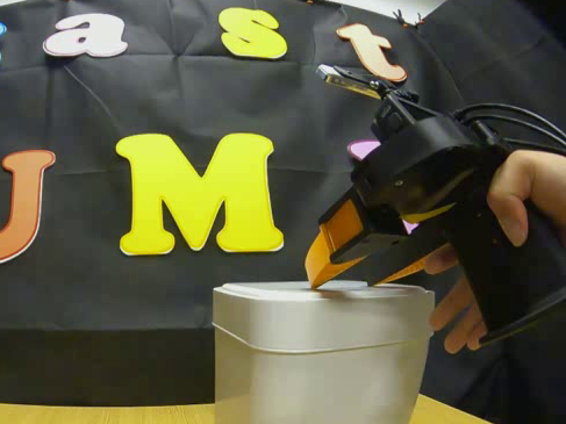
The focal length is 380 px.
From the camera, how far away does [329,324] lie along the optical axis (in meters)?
0.26

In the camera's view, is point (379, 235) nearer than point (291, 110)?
Yes

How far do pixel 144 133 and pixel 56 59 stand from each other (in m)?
0.33

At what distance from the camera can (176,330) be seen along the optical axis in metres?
0.63

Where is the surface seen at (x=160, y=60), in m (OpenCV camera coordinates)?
(-0.243, -0.431, 0.821)

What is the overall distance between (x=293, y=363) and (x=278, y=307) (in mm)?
47

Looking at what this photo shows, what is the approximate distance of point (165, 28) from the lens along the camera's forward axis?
861 millimetres

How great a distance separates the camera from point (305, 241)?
79.7cm

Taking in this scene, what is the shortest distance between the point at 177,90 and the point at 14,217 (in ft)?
1.59

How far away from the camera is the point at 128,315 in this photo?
0.61 metres

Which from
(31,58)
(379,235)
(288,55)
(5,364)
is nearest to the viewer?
(379,235)

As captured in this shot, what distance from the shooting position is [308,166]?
2.788 feet

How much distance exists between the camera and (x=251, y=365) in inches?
9.99

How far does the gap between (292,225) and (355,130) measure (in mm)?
358

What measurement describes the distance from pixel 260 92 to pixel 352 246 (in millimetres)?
738

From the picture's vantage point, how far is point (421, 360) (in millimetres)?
300

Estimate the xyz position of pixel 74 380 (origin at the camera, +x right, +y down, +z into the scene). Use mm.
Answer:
(-374, 356, 543)

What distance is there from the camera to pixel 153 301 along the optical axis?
2.072 feet

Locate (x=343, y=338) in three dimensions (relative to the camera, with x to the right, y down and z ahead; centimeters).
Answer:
(5.0, 10.0, 26.2)

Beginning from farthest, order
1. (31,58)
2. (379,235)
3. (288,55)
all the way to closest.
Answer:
1. (288,55)
2. (31,58)
3. (379,235)

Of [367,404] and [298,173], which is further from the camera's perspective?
[298,173]

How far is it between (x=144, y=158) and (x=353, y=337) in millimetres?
604
